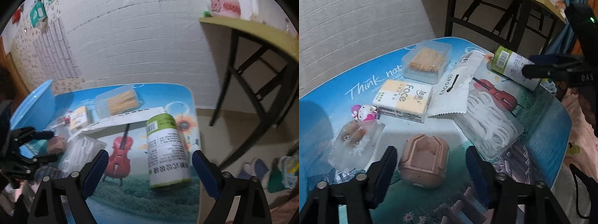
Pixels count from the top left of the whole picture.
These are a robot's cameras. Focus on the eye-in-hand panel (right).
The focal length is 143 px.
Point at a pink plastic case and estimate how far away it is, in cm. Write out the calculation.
Position in the image: (424, 160)
Edges: (401, 157), (446, 164)
Size in pixels = √((446 - 401)² + (164 - 157)²) = 46 px
Actual size ≈ 3.6 cm
Distance = focal length × actual size / size in pixels = 143 × 3.6 / 46 = 11.2 cm
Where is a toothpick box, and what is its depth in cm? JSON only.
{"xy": [427, 61], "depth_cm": 22.5}
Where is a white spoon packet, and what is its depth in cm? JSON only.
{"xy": [450, 91], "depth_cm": 16.2}
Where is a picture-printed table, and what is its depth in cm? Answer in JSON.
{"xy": [545, 121], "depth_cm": 17.0}
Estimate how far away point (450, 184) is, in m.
0.121
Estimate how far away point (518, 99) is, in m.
0.199
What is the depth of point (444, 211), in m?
0.104
